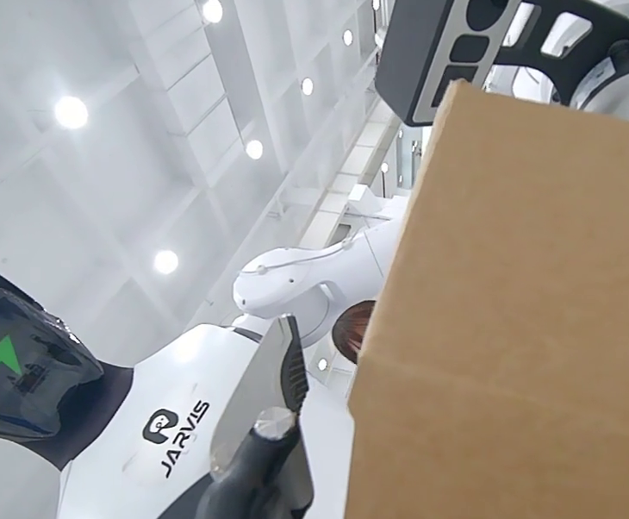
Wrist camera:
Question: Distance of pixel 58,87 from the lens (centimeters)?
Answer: It's 399.7 centimeters away.

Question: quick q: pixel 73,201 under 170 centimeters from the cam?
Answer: No.

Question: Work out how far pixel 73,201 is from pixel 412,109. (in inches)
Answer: Looks like 181.8 inches.

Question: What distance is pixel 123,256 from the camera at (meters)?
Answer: Maybe 4.480 meters.

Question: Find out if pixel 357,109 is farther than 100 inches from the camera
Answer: Yes.

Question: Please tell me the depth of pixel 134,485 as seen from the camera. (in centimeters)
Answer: Estimated at 36.0 centimeters.

